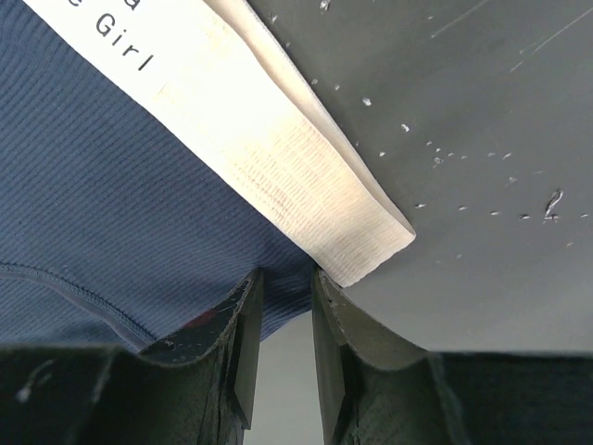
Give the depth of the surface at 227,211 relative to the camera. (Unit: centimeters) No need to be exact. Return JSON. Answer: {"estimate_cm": 14}
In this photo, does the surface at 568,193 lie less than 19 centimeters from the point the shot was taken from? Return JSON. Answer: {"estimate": true}
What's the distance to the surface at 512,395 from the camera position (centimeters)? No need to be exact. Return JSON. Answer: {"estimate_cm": 3}
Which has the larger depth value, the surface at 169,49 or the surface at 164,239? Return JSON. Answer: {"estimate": "surface at 164,239"}
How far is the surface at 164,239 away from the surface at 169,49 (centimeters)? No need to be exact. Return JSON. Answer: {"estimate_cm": 7}
